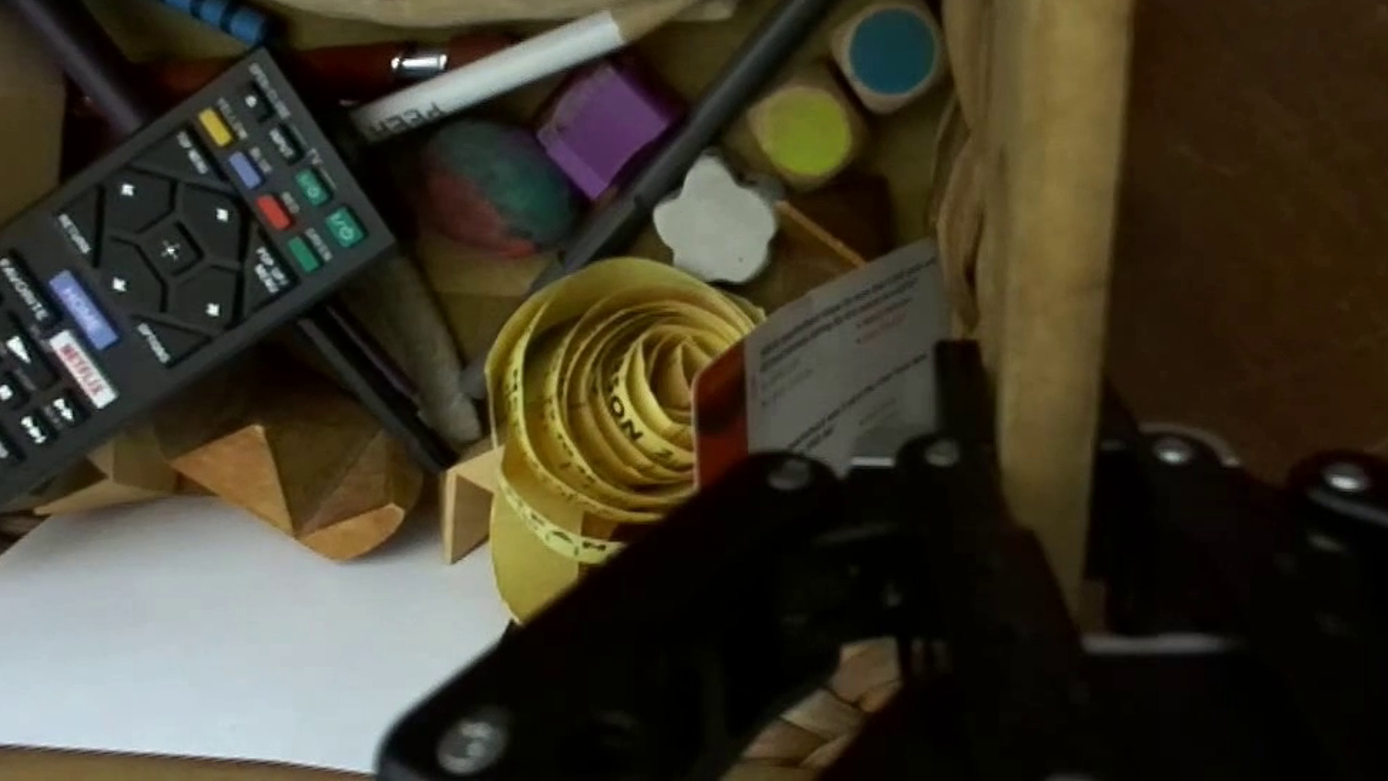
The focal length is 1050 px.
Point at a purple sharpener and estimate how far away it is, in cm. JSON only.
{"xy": [617, 113], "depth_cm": 22.3}
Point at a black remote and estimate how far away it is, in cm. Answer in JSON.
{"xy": [211, 227], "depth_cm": 21.4}
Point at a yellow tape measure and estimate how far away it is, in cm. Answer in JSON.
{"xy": [604, 348], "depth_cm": 21.7}
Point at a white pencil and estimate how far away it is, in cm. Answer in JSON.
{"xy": [597, 34], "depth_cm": 21.7}
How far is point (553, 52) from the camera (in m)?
0.217
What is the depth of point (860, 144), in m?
0.227
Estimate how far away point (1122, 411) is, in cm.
14.4
